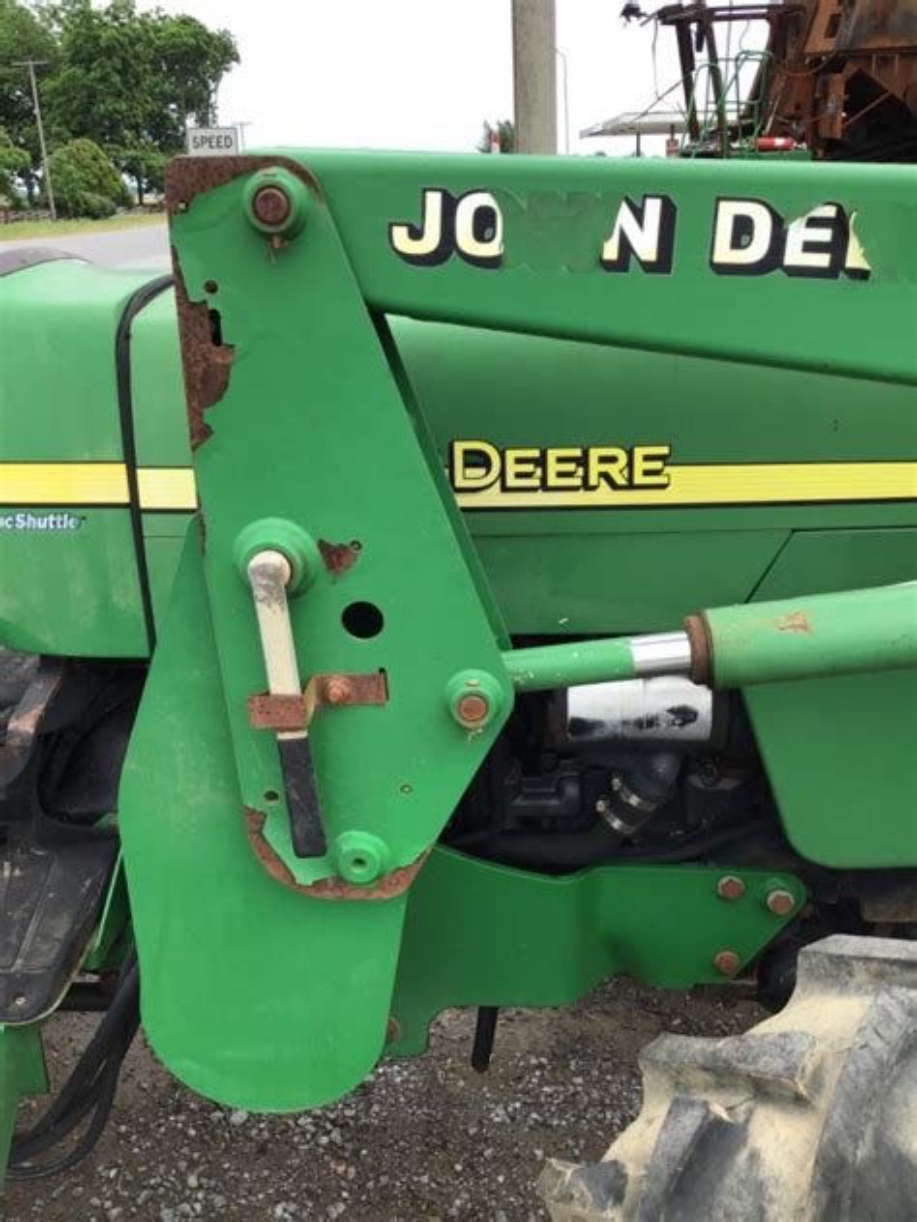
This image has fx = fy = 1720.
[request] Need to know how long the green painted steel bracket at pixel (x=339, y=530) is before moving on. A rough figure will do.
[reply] 2 feet
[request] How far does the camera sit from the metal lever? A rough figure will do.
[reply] 5 feet
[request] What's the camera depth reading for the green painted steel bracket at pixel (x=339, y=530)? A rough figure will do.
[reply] 5 feet
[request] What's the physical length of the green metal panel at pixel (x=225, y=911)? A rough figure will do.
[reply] 2 feet
